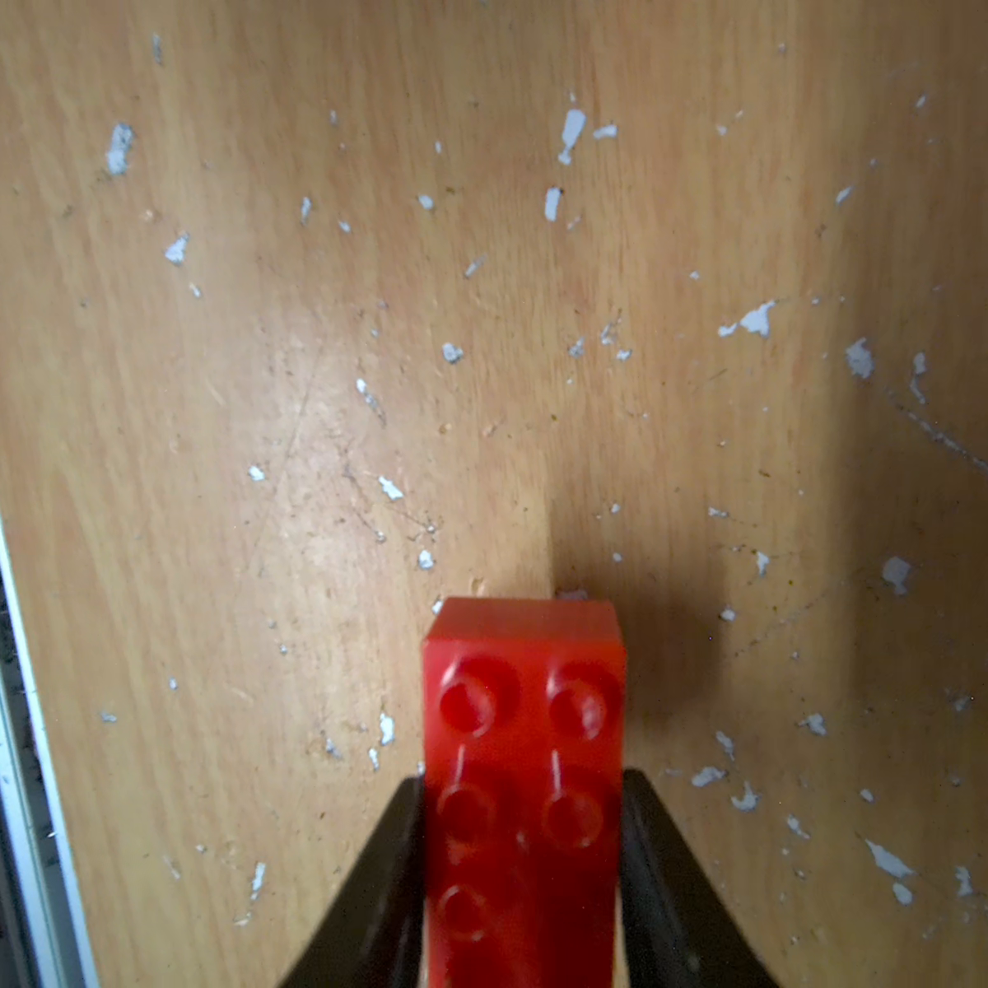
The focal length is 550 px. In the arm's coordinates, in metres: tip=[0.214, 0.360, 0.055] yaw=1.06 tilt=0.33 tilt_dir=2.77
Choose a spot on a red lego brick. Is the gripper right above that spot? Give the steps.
Red lego brick: pixel (524, 771)
Spot straight below the gripper: (510, 805)
Offset right in the image ≈ 0.002 m
Offset up in the image ≈ 0.015 m
Image right, in the arm's axes = (cos(yaw), sin(yaw)) = (cos(1.06), sin(1.06)) = (0.489, 0.872)
Image up, in the arm's axes = (-sin(yaw), cos(yaw)) = (-0.872, 0.489)
Move = offset right × image right + offset up × image up = 0.002 × (0.489, 0.872) + 0.015 × (-0.872, 0.489) = (-0.012, 0.009) m
Goal = tip + move = (0.214, 0.360) + (-0.012, 0.009) = (0.202, 0.369) m
Length of the move = √((-0.012)² + 0.009²) = 0.015 m
Lined up (within 0.02 m)? 0.015 < 0.02, so yes
